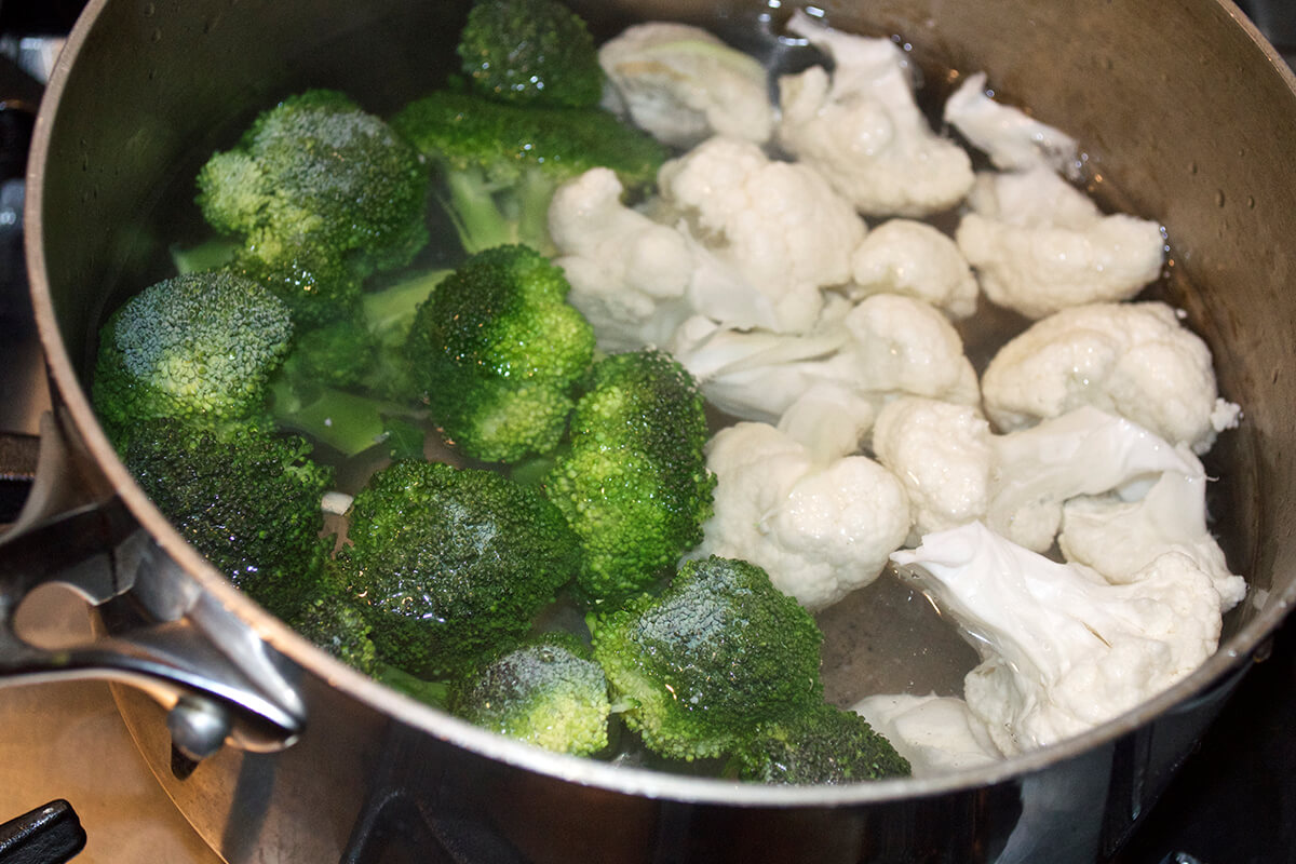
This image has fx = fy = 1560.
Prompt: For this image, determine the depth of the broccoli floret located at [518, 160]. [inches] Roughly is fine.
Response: Approx. 15 in.

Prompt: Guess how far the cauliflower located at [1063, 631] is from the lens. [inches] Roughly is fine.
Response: Approx. 13 in.

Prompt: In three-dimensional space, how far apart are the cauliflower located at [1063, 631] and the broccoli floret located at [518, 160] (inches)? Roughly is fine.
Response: Approx. 7 in.

